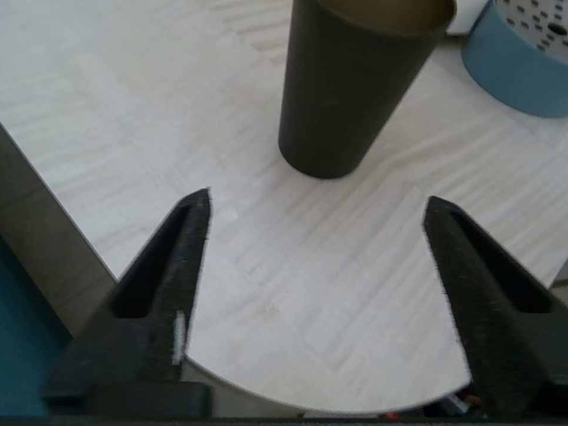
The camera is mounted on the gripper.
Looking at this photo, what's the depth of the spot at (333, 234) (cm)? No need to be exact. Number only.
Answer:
25
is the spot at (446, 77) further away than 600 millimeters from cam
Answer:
no
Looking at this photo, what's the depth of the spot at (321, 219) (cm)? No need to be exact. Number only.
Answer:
26
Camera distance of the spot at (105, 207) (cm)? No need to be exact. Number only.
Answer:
24
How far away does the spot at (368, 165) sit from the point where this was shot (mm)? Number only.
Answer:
292
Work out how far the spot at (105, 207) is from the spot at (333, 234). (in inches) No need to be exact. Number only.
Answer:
6
